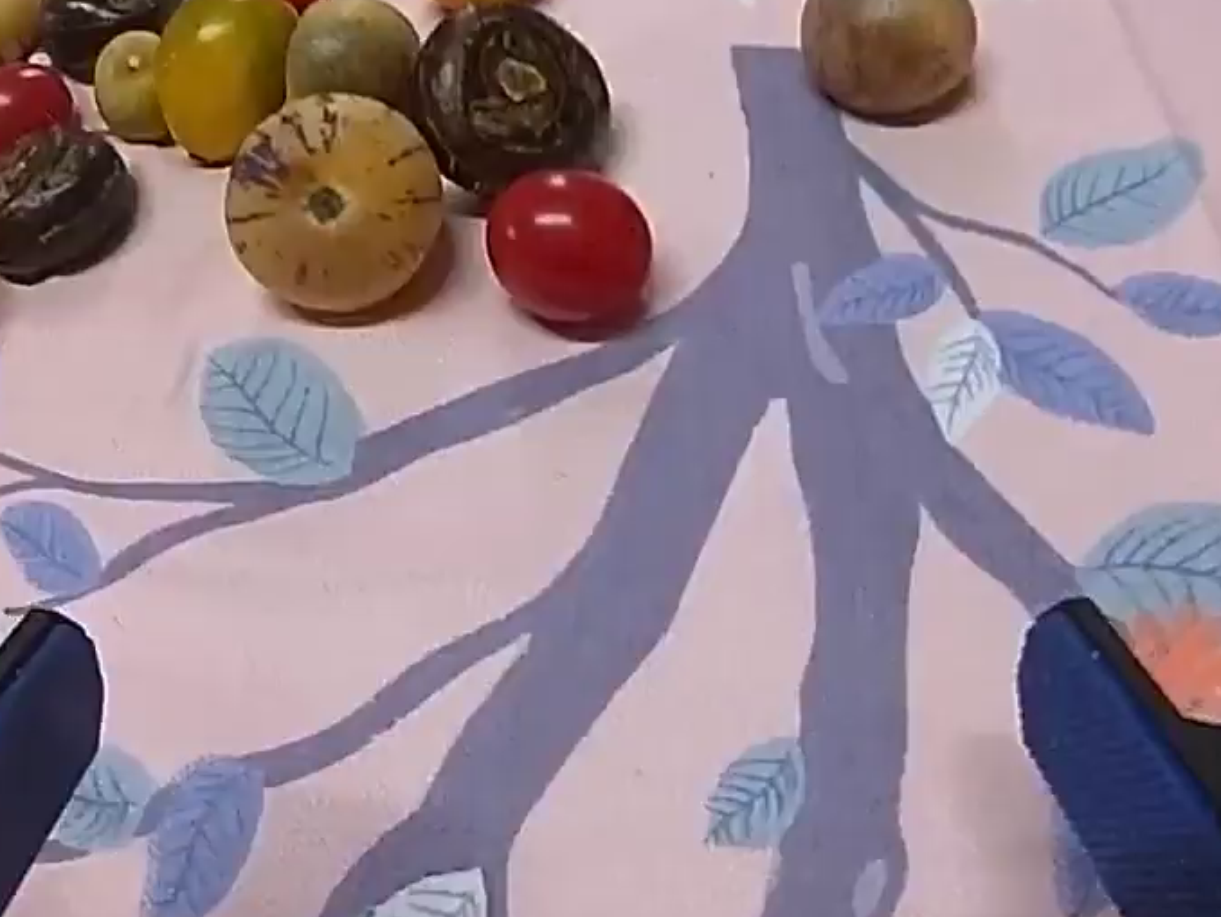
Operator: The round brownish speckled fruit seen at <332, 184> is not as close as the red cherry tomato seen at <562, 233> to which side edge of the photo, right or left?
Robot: right
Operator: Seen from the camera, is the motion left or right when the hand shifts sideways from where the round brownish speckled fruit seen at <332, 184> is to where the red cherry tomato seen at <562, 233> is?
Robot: right
